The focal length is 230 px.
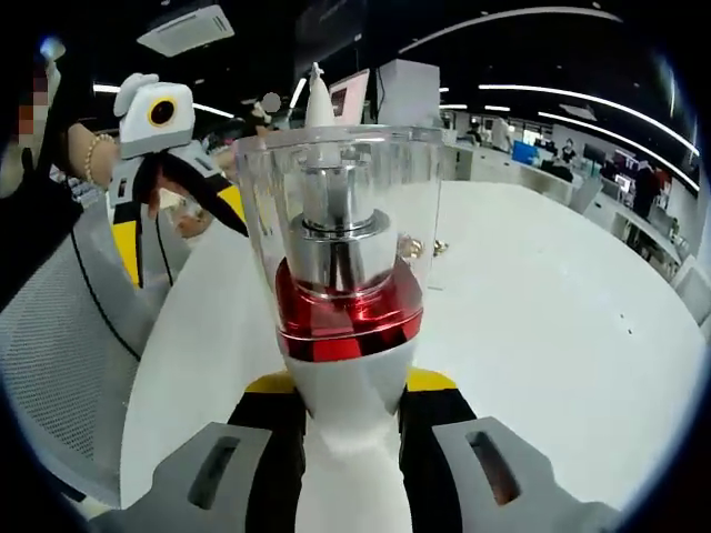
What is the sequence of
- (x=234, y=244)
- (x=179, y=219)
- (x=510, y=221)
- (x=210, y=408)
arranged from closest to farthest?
1. (x=210, y=408)
2. (x=234, y=244)
3. (x=510, y=221)
4. (x=179, y=219)

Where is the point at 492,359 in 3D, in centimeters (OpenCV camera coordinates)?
(12.6, 8.2, 17.3)

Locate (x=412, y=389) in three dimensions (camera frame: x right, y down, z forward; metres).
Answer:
(0.024, 0.048, 0.083)

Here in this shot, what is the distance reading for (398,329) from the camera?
0.062m

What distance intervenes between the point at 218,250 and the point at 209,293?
0.133 m

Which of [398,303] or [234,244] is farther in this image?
[234,244]

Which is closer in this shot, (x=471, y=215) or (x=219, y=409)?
(x=219, y=409)

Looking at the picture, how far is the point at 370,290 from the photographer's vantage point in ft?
0.191

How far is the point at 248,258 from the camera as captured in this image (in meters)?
0.340

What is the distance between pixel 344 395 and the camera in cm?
6.7

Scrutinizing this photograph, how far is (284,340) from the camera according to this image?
62 mm

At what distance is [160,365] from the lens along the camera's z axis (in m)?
0.166

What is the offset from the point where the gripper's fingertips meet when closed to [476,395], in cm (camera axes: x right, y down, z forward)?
(8.7, 4.5, 1.9)

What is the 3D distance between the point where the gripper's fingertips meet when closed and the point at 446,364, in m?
0.088

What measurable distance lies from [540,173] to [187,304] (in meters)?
2.646

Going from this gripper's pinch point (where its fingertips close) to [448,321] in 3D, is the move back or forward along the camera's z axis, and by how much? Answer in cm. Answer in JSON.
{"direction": "forward", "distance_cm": 9.1}

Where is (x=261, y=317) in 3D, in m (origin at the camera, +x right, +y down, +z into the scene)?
(-0.096, 0.052, 0.234)

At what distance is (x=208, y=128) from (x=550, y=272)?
613.4cm

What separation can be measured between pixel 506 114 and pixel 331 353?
231.23 inches

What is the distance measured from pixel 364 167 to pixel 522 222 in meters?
0.566

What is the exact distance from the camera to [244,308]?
0.804 feet

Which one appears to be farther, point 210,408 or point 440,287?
point 440,287

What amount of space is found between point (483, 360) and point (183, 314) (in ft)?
1.082

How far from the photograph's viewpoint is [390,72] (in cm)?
332.2

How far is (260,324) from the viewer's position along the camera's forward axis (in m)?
0.224

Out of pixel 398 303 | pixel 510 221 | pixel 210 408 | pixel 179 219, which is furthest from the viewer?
pixel 179 219

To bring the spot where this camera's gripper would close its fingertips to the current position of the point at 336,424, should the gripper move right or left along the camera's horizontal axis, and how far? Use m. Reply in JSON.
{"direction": "left", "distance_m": 0.017}
